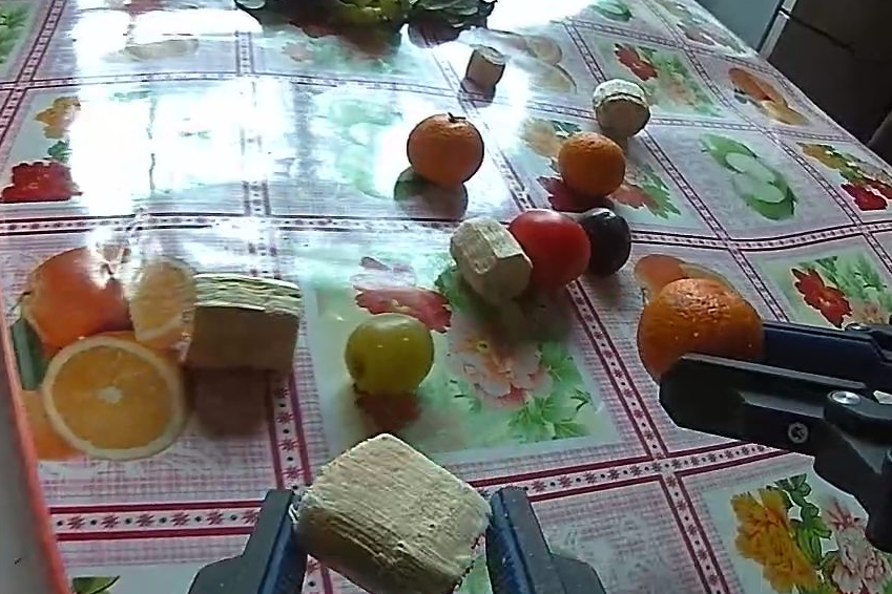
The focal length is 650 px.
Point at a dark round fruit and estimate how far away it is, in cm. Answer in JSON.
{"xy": [609, 236], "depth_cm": 26.2}
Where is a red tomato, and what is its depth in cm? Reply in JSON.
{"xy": [557, 246], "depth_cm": 24.1}
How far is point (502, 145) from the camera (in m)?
0.329
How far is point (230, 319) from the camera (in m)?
0.183
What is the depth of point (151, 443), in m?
0.174
